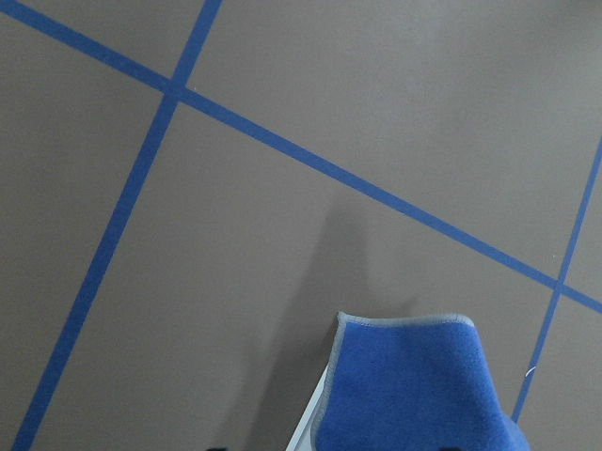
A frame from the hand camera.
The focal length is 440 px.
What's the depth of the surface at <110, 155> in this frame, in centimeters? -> Approx. 27.9 cm
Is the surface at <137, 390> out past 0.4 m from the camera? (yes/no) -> No
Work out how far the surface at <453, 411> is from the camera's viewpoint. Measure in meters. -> Approx. 0.297 m
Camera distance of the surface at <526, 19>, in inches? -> Approx. 15.9 in
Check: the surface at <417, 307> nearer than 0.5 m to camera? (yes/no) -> Yes
